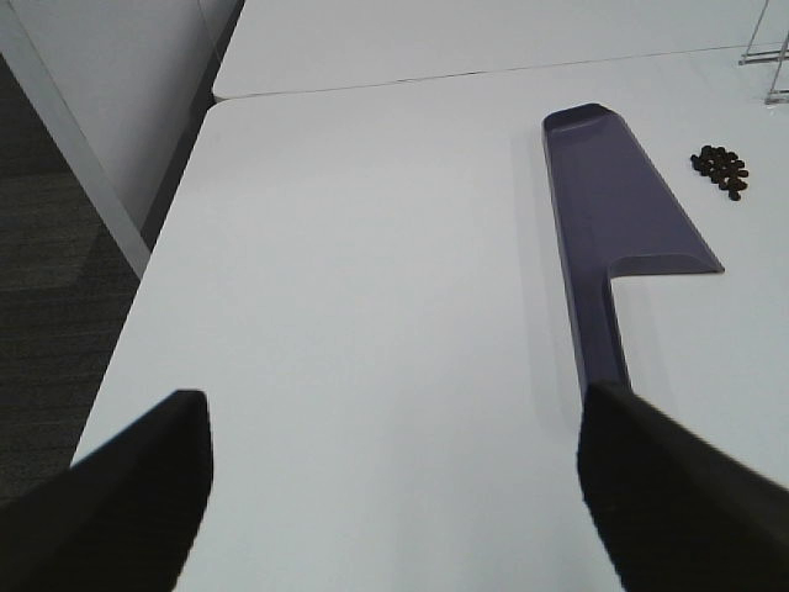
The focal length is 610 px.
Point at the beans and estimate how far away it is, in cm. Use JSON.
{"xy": [720, 169], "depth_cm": 52.7}
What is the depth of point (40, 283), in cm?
141.4
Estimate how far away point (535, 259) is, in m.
0.482
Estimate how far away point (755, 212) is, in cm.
49.2
